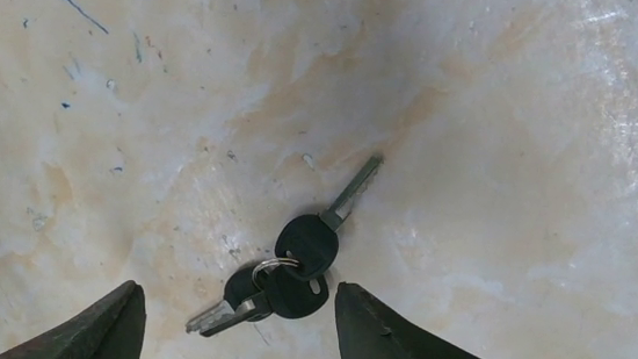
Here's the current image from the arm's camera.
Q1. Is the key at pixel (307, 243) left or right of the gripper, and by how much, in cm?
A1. 2.3 to the right

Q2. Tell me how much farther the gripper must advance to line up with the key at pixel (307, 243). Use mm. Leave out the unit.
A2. 34

